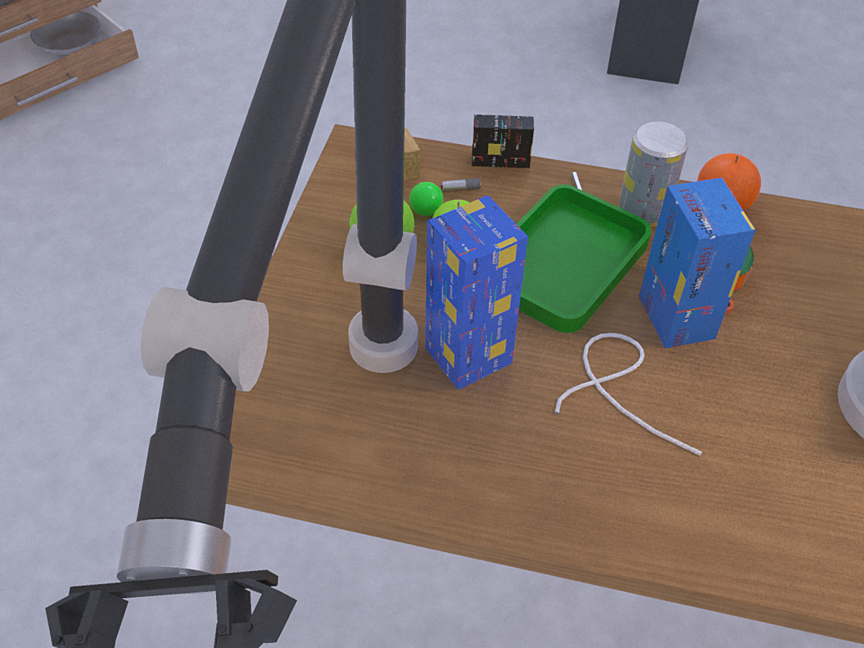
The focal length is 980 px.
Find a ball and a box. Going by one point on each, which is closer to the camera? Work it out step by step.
Ball: pixel (425, 199), depth ~ 122.1 cm
Box: pixel (473, 289), depth ~ 95.9 cm
Compare the depths: 95.9 < 122.1
Closer: box
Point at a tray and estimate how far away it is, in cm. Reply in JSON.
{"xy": [576, 255], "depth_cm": 120.7}
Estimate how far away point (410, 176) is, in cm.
129.3
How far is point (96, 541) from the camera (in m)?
1.760
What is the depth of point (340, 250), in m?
1.211
